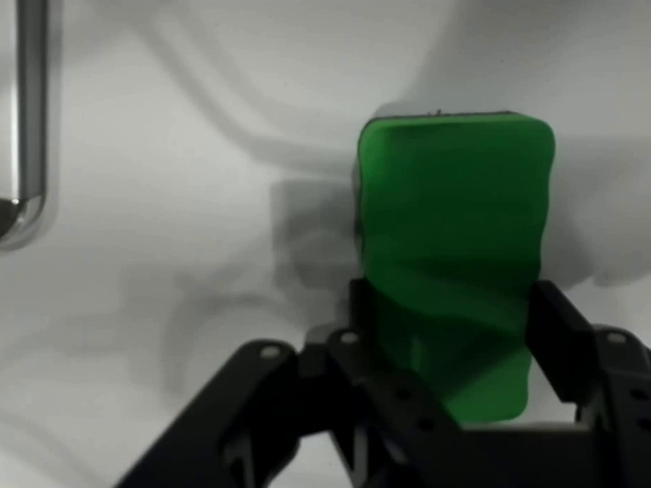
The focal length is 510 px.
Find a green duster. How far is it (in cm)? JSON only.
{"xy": [455, 185], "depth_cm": 14.7}
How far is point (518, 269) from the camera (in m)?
0.157
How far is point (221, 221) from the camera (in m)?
0.163
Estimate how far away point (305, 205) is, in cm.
16.3
